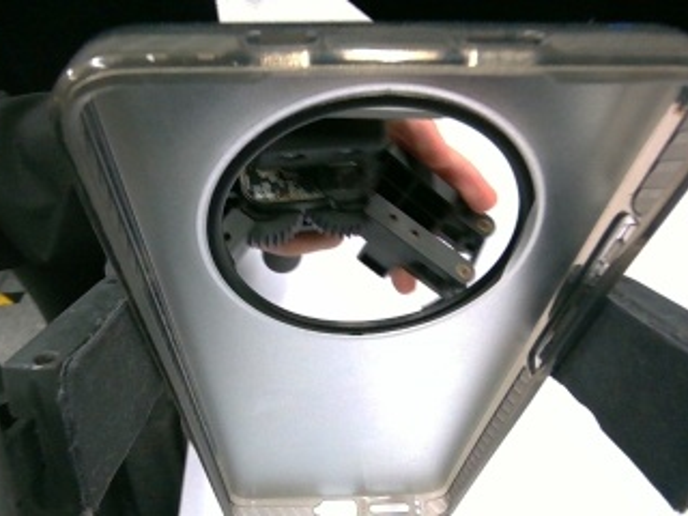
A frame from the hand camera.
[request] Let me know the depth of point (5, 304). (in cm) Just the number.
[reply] 126.0
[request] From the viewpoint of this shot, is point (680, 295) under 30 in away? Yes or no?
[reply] Yes
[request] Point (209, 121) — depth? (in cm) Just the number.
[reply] 5.5
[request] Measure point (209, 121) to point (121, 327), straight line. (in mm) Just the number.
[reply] 40
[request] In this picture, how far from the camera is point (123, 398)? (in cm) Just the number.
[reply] 7.7
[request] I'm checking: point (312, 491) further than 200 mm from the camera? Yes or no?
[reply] No
